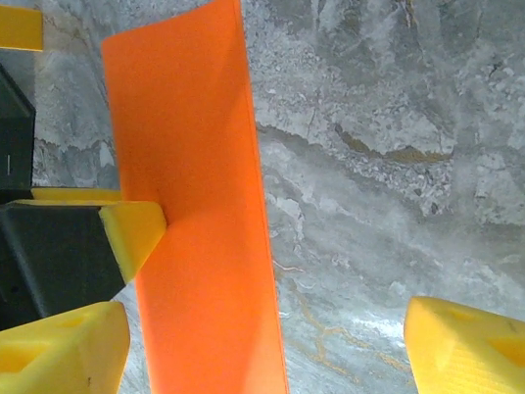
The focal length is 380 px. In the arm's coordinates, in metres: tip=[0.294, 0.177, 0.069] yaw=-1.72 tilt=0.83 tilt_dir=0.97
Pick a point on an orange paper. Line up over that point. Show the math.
Orange paper: pixel (177, 78)
Spot straight below the gripper: (376, 261)
Gap right in the image ~ -0.107 m
Gap up in the image ~ 0.072 m
Image right, in the arm's axes = (cos(yaw), sin(yaw)) = (cos(-1.72), sin(-1.72)) = (-0.149, -0.989)
Image up, in the arm's axes = (-sin(yaw), cos(yaw)) = (0.989, -0.149)
Move = gap right * image right + gap up * image up = -0.107 * (-0.149, -0.989) + 0.072 * (0.989, -0.149) = (0.087, 0.095) m
Target = tip + move = (0.294, 0.177) + (0.087, 0.095) = (0.381, 0.272) m
Length of the move = sqrt(0.087**2 + 0.095**2) = 0.129 m
Lined up before moving (within 0.02 m)? 0.129 >= 0.02, so no
